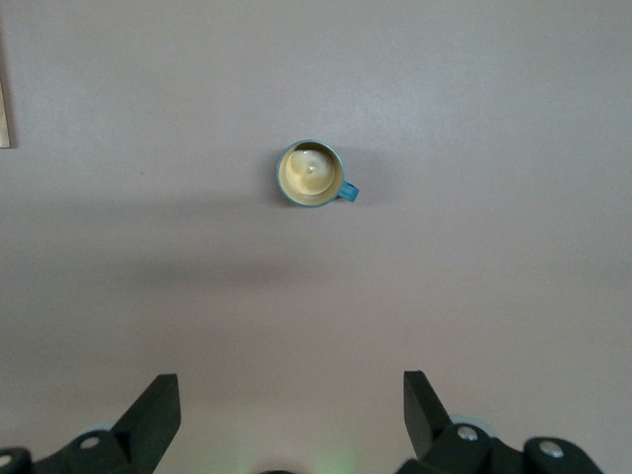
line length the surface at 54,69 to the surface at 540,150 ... 70.3 cm
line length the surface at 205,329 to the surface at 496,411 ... 51.7 cm
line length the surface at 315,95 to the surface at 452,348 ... 45.5 cm
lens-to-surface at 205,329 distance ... 62.1 cm
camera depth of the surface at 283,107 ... 54.1 cm
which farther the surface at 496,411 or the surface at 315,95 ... The surface at 496,411
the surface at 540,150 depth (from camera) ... 55.7 cm
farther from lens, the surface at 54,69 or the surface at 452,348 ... The surface at 452,348
